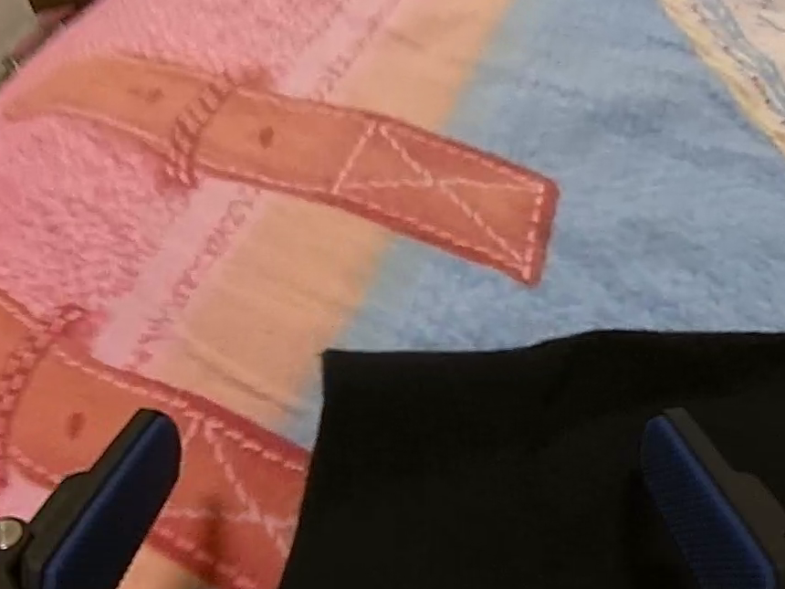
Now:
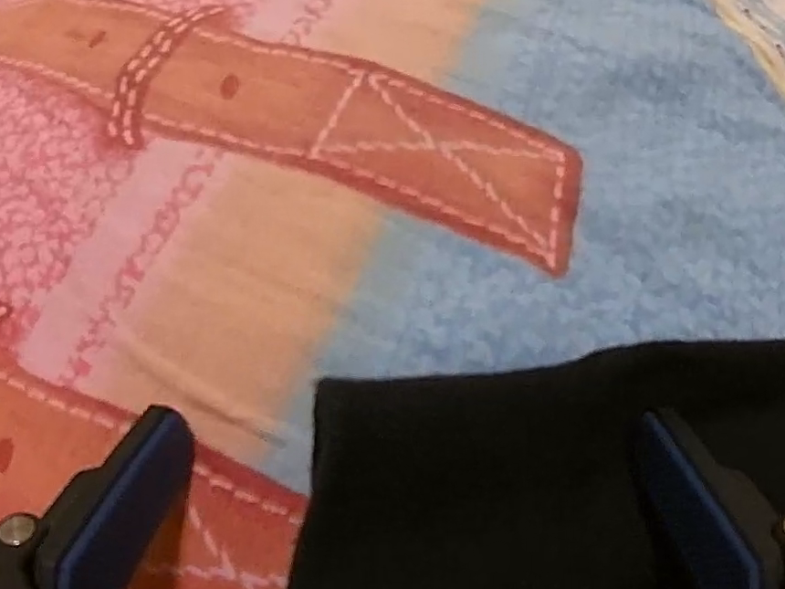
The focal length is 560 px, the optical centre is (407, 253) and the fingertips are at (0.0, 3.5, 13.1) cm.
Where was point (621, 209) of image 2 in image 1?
[588, 231]
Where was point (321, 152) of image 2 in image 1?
[340, 189]
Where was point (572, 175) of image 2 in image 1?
[549, 203]
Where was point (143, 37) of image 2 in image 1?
[194, 95]
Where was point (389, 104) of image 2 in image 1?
[396, 149]
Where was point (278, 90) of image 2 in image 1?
[306, 139]
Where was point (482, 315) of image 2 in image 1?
[466, 317]
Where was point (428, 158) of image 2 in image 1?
[427, 192]
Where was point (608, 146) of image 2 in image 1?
[583, 178]
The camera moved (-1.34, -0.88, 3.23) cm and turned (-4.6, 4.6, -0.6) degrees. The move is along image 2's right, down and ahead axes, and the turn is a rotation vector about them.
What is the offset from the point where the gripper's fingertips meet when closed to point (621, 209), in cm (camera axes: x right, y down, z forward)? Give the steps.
Match in image 1: (588, 231)
Lens distortion: small
With the camera's turn undone = (588, 231) rotated by (4.6, -4.6, 0.6) degrees = (541, 188)
Disparity in x = 541 - 621 = -80 px
Pixels from centre = 541 - 407 = 134 px
Depth = (focal length * move right - pixels from centre * move ahead) / disparity = (560 * (-1.34) - 134 * 3.23) / (-80) = (-750.4 - 432.82) / (-80) = -1183.22 / (-80) = 14.8 cm
Right of the camera ~ 6.0 cm
Down from the camera ~ -1.2 cm
Offset = (right, down, depth) - fingertips = (6.0, -1.2, 14.8) - (0.0, 3.5, 13.1) = (6.0, -4.7, 1.7) cm
If I closed now, would that point be between the fingertips? no
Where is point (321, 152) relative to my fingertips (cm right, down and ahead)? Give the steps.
Match in image 1: (340, 189)
Lens distortion: small
With the camera's turn undone = (340, 189) rotated by (4.6, -4.6, 0.6) degrees = (294, 141)
Disparity in x = 294 - 321 = -27 px
Pixels from centre = 294 - 407 = -113 px
Depth = (focal length * move right - pixels from centre * move ahead) / disparity = (560 * (-1.34) - (-113) * 3.23) / (-27) = (-750.4 - (-364.99)) / (-27) = -385.41 / (-27) = 14.3 cm
Right of the camera = (x - centre x) * depth / focal length = (321 - 407) * 14.3 / 560 = -2.2 cm
Down from the camera = (y - centre y) * depth / focal length = (152 - 253) * 14.3 / 560 = -2.6 cm
Offset = (right, down, depth) - fingertips = (-2.2, -2.6, 14.3) - (0.0, 3.5, 13.1) = (-2.2, -6.1, 1.2) cm
If I closed now, would that point be between the fingertips? no
